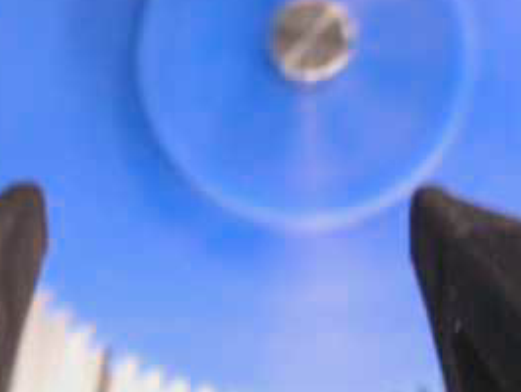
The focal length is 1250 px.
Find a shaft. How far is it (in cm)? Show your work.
Location: (311, 36)
Edge pixels: (272, 38), (352, 38)
Span in pixels = 352 - 272 = 80 px
Actual span ≈ 1.3 cm
Distance = focal length * actual span / span in pixels = 1250 * 1.3 / 80 = 20.3 cm
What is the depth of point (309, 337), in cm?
20.9
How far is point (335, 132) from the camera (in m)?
0.203
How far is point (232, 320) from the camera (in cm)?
20.9
